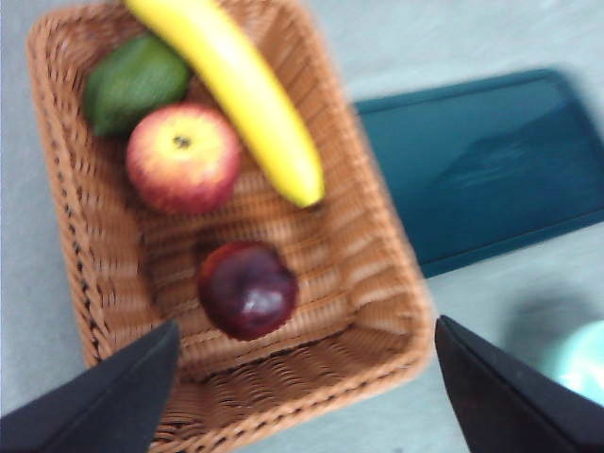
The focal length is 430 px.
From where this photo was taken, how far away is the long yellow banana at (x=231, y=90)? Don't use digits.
twenty-nine centimetres

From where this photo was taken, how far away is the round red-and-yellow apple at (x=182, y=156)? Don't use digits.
twenty-five centimetres

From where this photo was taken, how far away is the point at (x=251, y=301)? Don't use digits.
twenty-four centimetres

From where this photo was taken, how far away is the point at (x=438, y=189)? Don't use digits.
thirty-seven centimetres

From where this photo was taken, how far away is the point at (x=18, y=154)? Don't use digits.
thirty-one centimetres

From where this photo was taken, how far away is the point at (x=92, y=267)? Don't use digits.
twenty-four centimetres

